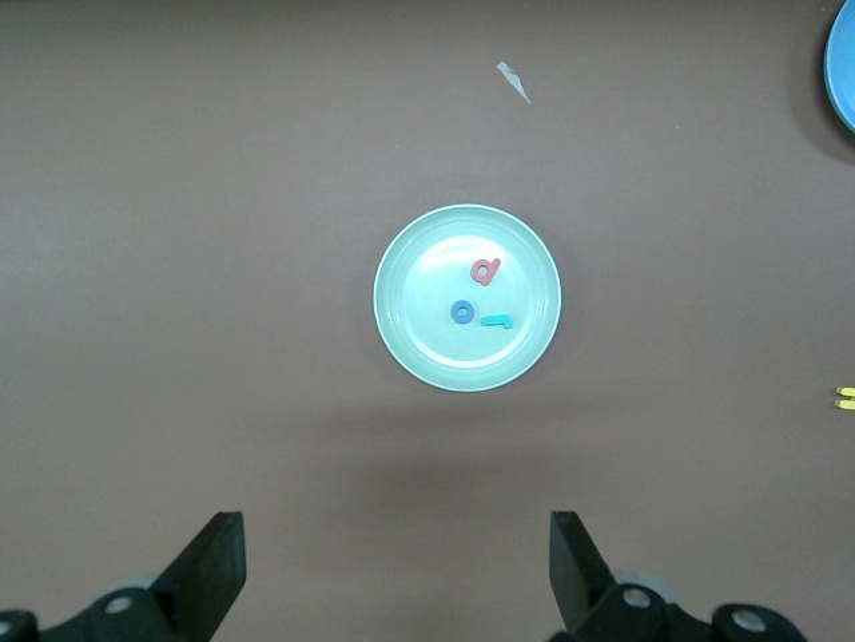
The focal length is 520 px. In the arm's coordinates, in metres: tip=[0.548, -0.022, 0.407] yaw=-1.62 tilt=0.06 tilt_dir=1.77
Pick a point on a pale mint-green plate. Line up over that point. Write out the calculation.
Pale mint-green plate: pixel (458, 347)
Where the gripper would land: (442, 345)
Offset right in the picture ≈ 0.017 m
Offset up in the picture ≈ -0.001 m
Picture right, in the arm's axes = (cos(yaw), sin(yaw)) = (cos(-1.62), sin(-1.62)) = (-0.049, -0.999)
Picture up, in the arm's axes = (-sin(yaw), cos(yaw)) = (0.999, -0.049)
Move = offset right × picture right + offset up × picture up = 0.017 × (-0.049, -0.999) + (-0.001) × (0.999, -0.049) = (-0.002, -0.017) m
Target = tip + move = (0.548, -0.022) + (-0.002, -0.017) = (0.546, -0.039) m
Length of the move = √((-0.002)² + (-0.017)²) = 0.017 m
Lined up to begin with (within 0.02 m)? 0.017 < 0.02, so yes
